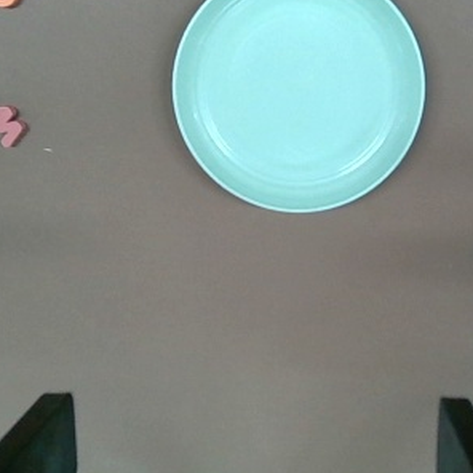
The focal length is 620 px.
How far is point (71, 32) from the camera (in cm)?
49.7
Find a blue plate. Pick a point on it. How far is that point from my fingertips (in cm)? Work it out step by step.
Where the fingertips would meet: at (262, 411), depth ~ 16.4 cm
Blue plate: at (296, 87), depth ~ 50.6 cm
Forward = object depth - fingertip depth = 50.6 - 16.4 = 34.2 cm
Right of the fingertips ~ 0.6 cm
Down from the fingertips ~ -14.1 cm
Total distance = sqrt(forward**2 + right**2 + down**2) = sqrt(34.2**2 + 0.6**2 + (-14.1)**2) = 37.0 cm
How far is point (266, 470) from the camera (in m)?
0.620
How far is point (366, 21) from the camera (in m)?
0.487
